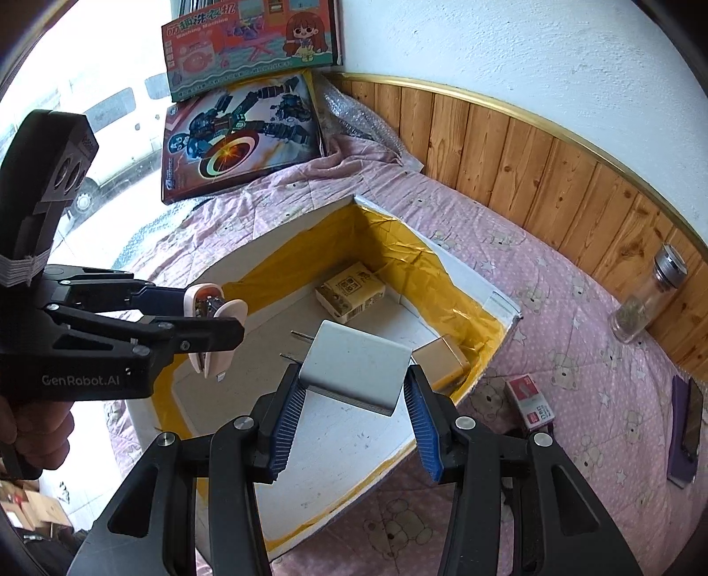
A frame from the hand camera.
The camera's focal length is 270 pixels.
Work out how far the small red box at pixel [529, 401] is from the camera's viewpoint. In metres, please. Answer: 0.240 metres
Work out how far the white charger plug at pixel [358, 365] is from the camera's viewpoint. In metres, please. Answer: 0.109 metres
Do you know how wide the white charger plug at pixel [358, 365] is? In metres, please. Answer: 0.041 metres
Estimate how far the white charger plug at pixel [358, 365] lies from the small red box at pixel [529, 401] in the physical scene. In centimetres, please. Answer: 24.6 centimetres
